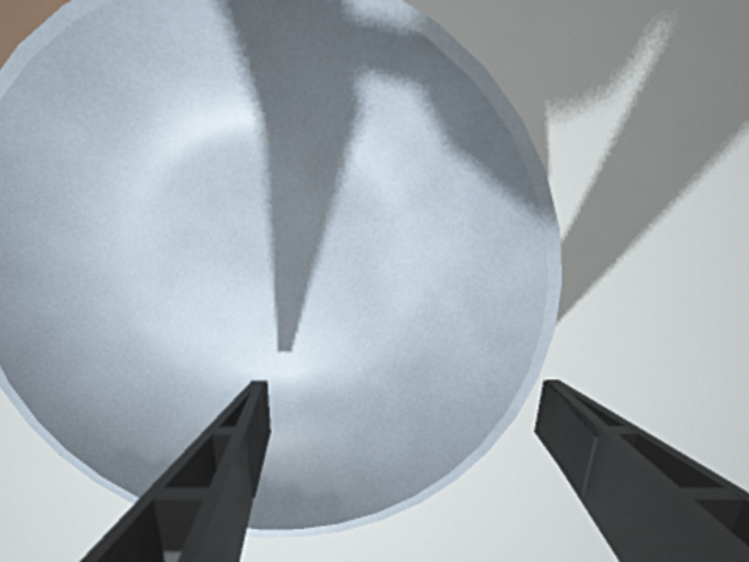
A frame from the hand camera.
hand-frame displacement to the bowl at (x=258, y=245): Left 4.0 centimeters, then up 4.0 centimeters, then forward 1.8 centimeters.
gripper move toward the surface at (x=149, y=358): Left 7.5 centimeters, then up 0.5 centimeters, then forward 1.7 centimeters.
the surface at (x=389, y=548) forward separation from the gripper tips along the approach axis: 2.2 centimeters.
